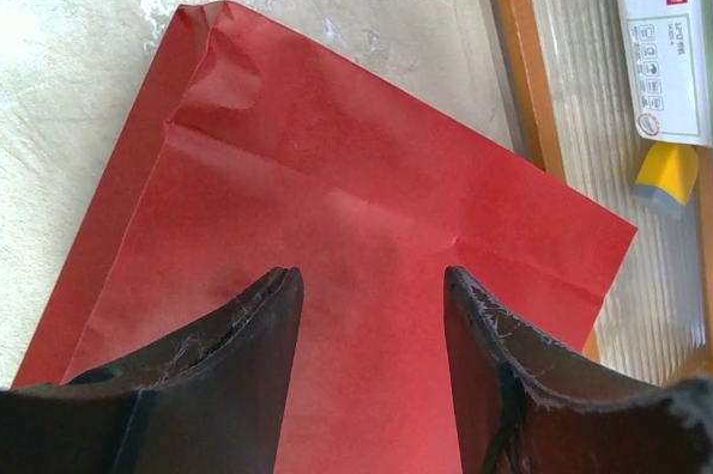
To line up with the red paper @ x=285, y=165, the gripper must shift left.
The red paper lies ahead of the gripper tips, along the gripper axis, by 1.4 in.
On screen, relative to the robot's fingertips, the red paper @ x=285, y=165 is higher.
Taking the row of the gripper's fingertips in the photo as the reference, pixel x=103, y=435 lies below it.
